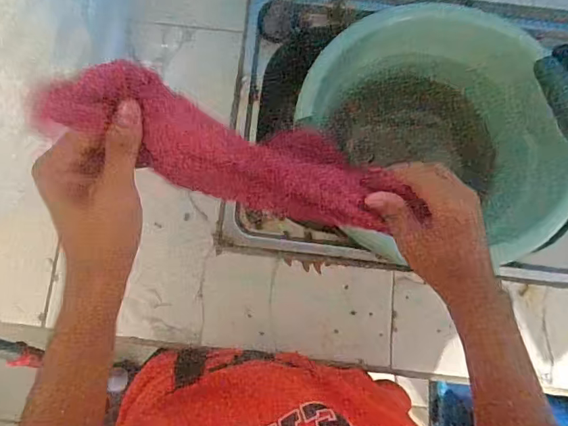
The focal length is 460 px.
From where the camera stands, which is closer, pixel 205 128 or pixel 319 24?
pixel 205 128

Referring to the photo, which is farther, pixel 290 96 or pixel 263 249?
pixel 290 96

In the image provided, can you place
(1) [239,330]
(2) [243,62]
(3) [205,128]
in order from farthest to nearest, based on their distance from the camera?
(2) [243,62]
(1) [239,330]
(3) [205,128]

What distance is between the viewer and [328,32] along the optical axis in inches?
25.26

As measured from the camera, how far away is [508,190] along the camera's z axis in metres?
0.668

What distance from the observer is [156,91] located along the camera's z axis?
0.865 feet

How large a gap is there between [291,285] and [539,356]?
0.300 meters

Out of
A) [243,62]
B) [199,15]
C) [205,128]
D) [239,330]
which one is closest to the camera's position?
[205,128]

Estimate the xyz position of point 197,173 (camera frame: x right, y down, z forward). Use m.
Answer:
(-0.058, -0.026, 0.298)

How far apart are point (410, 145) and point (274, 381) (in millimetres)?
470

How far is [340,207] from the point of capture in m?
0.343

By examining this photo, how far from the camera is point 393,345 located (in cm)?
56.5

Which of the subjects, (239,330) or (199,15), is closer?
(239,330)

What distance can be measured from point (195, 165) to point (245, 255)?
0.277m

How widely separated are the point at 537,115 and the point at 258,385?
522 millimetres

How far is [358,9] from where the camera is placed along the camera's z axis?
2.097ft

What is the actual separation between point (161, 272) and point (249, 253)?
109 mm

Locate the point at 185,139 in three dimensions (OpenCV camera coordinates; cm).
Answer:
(-6.3, -4.6, 28.3)

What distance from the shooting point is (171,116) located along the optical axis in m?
0.273

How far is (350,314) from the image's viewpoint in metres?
0.567

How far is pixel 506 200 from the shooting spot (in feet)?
2.184

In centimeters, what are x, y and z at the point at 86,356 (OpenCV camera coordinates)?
(-12.9, 9.4, 29.4)

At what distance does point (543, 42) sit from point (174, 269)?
59.0cm
